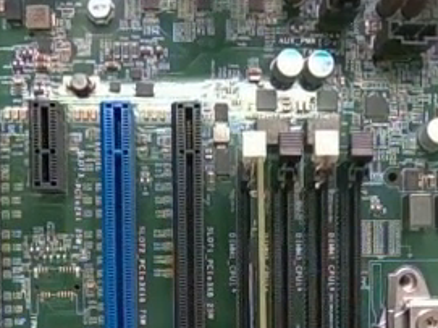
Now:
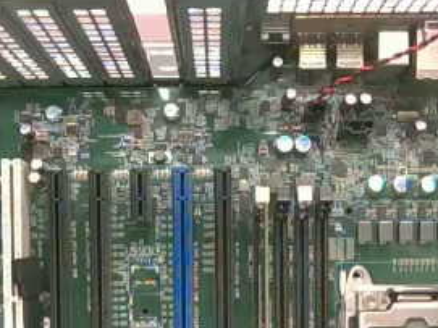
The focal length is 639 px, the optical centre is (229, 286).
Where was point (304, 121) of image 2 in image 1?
[321, 30]
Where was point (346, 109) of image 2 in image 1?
[390, 9]
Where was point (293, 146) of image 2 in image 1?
[304, 67]
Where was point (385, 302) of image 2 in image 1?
out of view
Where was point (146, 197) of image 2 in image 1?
[56, 150]
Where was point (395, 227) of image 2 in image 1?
out of view
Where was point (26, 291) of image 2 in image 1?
out of view
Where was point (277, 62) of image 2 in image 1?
out of view
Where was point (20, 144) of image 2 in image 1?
out of view
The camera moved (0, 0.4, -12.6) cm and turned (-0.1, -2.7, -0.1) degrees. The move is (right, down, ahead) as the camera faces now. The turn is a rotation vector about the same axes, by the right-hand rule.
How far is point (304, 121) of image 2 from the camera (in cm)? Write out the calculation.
Same point in image 1: (321, 30)
Lens distortion: small
Without the rotation = (321, 30) rotated by (0.1, 2.7, 0.1) degrees = (352, 27)
Shift in y = 27 - 121 = -94 px
Pixels from centre = 27 - 286 = -259 px
Depth = (focal length * move down - pixels from centre * move ahead) / shift = (639 * 0.4 - (-259) * (-12.6)) / (-94) = (255.6 - 3263.4) / (-94) = -3007.8 / (-94) = 32.0 cm
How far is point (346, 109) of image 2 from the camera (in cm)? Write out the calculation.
Same point in image 1: (390, 9)
Lens distortion: small
Without the rotation = (390, 9) rotated by (0.1, 2.7, 0.1) degrees = (423, 4)
Shift in y = 4 - 109 = -105 px
Pixels from centre = 4 - 286 = -282 px
Depth = (focal length * move down - pixels from centre * move ahead) / shift = (639 * 0.4 - (-282) * (-12.6)) / (-105) = (255.6 - 3553.2) / (-105) = -3297.6 / (-105) = 31.4 cm
